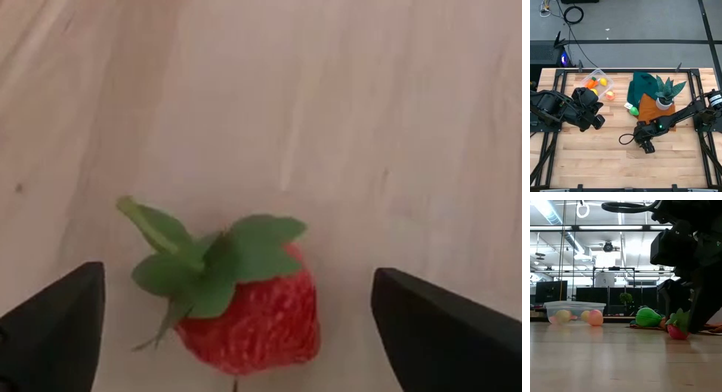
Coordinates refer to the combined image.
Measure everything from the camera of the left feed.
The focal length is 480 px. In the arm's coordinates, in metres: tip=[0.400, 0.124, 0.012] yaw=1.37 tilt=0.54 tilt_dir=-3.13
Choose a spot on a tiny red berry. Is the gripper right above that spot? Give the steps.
Tiny red berry: pixel (243, 314)
Going straight down, the gripper lands at: (237, 285)
Offset right in the picture ≈ 0.002 m
Offset up in the picture ≈ -0.006 m
Picture right, in the arm's axes = (cos(yaw), sin(yaw)) = (cos(1.37), sin(1.37)) = (0.199, 0.980)
Picture up, in the arm's axes = (-sin(yaw), cos(yaw)) = (-0.980, 0.199)
Move = offset right × picture right + offset up × picture up = 0.002 × (0.199, 0.980) + (-0.006) × (-0.980, 0.199) = (0.006, 0.001) m
Goal = tip + move = (0.400, 0.124) + (0.006, 0.001) = (0.406, 0.125) m
Distance to move = √(0.006² + 0.001²) = 0.006 m
Lined up (within 0.02 m)? 0.006 < 0.02, so yes
